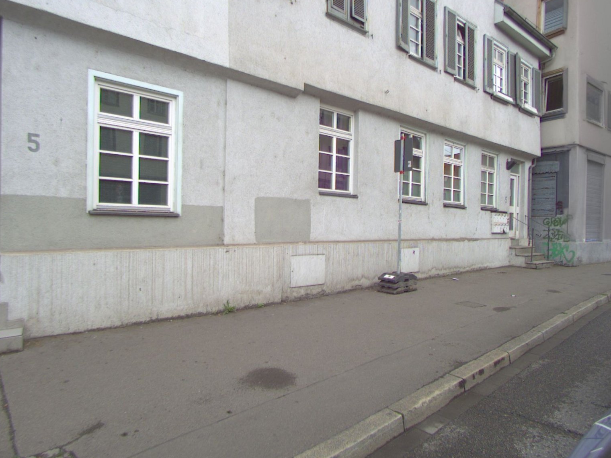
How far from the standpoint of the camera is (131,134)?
514cm

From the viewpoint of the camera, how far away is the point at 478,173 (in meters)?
11.5

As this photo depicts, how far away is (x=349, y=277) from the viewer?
7.74 meters

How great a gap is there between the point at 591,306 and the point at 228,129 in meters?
6.91

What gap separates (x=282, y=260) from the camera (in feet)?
21.5

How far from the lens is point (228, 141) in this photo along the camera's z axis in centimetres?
600

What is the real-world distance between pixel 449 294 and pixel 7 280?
22.7 feet

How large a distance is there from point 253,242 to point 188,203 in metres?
1.25

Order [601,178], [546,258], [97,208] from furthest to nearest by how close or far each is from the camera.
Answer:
[601,178], [546,258], [97,208]

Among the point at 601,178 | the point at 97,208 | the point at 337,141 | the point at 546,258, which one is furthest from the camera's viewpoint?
the point at 601,178

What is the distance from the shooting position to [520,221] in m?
13.9

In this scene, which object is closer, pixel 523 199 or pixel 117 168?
pixel 117 168

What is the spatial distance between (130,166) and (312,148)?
3212 mm

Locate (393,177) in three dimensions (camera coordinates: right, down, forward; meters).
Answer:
(1.92, -1.09, 8.86)

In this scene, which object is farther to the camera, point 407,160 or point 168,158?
point 407,160

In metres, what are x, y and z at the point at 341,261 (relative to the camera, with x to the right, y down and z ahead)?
(0.67, 0.59, 7.58)

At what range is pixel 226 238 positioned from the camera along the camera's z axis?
6030 mm

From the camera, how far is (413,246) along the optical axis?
30.2ft

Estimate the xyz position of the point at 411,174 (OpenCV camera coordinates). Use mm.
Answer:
(2476, -1245, 9499)

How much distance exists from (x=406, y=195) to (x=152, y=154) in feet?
19.5

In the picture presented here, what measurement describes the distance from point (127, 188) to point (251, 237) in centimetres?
199

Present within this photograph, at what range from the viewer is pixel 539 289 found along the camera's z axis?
863 cm
